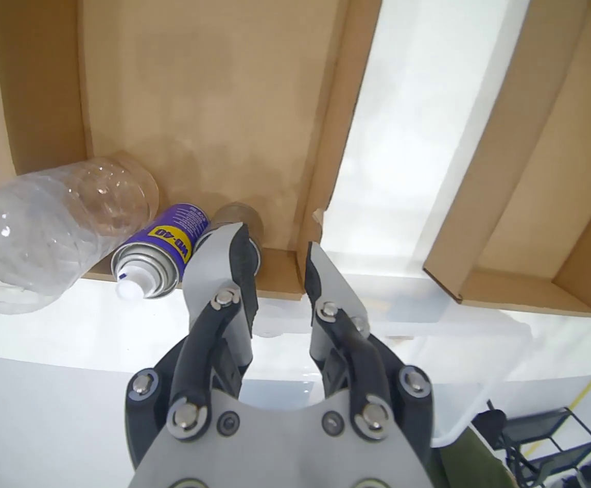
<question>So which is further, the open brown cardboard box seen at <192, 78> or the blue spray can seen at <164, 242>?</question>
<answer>The open brown cardboard box.</answer>
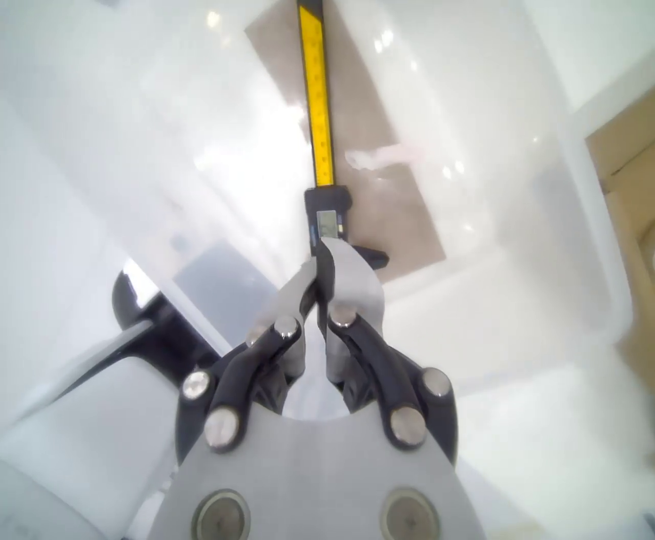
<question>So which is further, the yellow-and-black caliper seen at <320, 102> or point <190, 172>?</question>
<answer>Point <190, 172>.</answer>
